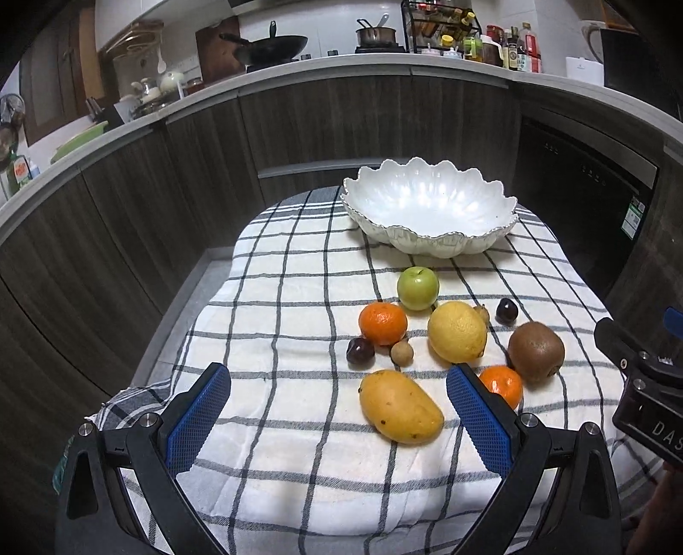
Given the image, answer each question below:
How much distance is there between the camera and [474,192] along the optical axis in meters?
0.416

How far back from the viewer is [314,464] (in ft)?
0.593

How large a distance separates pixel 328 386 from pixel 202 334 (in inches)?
6.87

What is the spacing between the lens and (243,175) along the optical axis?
3.005ft

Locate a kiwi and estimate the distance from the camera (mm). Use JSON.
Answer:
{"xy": [535, 350], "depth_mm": 183}

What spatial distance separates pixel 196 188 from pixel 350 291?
0.991 m

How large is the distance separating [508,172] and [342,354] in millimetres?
979

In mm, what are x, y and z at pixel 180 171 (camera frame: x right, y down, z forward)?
(-676, -510, 889)

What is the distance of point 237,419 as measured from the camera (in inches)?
8.44

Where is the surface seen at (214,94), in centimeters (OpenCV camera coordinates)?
(-43.8, -69.2, 65.7)

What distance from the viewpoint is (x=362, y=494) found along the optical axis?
0.159 m

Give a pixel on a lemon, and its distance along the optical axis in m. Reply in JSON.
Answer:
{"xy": [456, 332], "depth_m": 0.208}

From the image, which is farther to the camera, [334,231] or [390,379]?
[334,231]

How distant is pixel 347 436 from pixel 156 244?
39.85 inches

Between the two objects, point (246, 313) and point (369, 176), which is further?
point (369, 176)

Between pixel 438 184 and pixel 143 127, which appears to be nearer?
pixel 438 184

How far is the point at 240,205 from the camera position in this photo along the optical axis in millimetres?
1015

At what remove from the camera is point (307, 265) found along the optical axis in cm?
37.1

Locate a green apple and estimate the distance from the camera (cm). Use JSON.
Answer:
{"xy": [417, 287], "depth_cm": 26.7}

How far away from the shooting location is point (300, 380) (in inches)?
9.56

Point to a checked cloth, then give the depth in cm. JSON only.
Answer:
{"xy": [278, 299], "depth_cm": 32.8}

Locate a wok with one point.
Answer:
(273, 46)

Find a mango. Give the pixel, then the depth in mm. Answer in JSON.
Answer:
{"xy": [400, 406], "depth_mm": 179}
